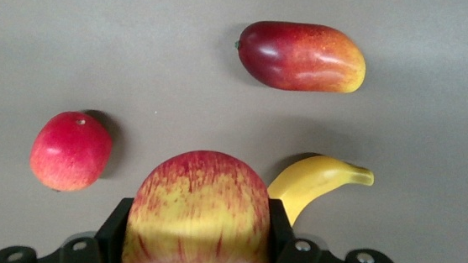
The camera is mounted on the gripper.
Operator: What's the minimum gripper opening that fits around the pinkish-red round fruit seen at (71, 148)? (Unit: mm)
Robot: 68 millimetres
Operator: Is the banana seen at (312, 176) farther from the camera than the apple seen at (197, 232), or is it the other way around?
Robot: the banana
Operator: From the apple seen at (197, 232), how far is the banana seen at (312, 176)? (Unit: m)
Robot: 0.23 metres
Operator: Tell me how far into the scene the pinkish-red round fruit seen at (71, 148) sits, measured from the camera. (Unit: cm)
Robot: 30 centimetres
